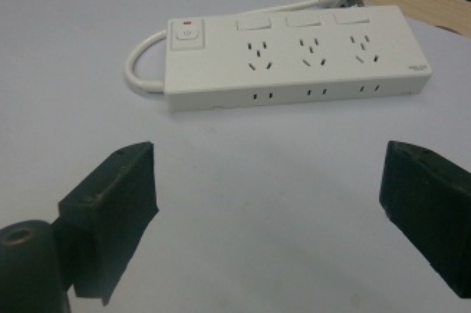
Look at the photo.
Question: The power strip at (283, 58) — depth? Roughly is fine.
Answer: 0.25 m.

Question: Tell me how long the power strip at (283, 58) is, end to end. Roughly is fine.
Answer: 0.21 m.

